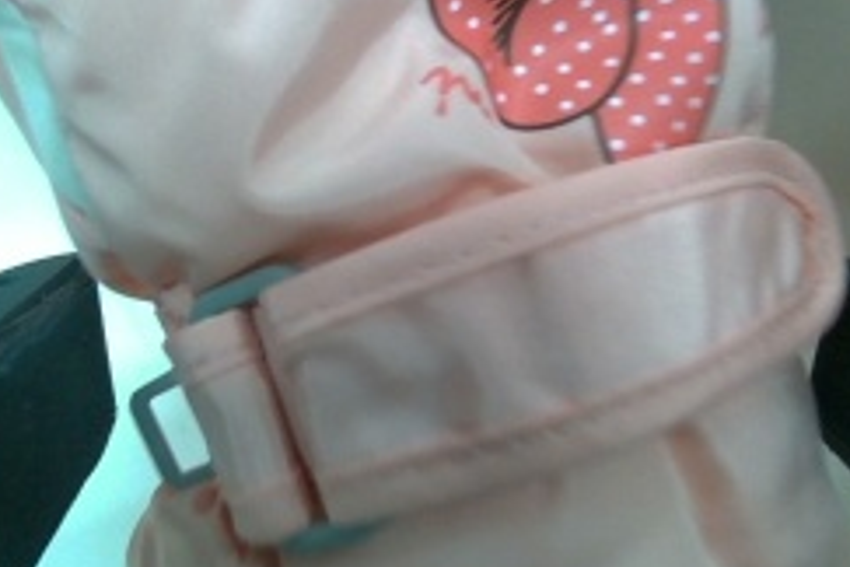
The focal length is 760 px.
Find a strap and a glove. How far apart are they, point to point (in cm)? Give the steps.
Strap: pixel (508, 341), depth ≈ 6.2 cm
Glove: pixel (386, 99), depth ≈ 6.2 cm
Gap in the image plane ≈ 2.2 cm
Depth gap = 6.2 − 6.2 = 0.0 cm
Straight-line distance = √(gap in the image plane² + depth gap²) = √(2.2² + 0.0²) = 2.2 cm
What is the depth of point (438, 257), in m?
0.06
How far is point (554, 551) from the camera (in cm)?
6.6
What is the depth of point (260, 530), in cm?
6.9
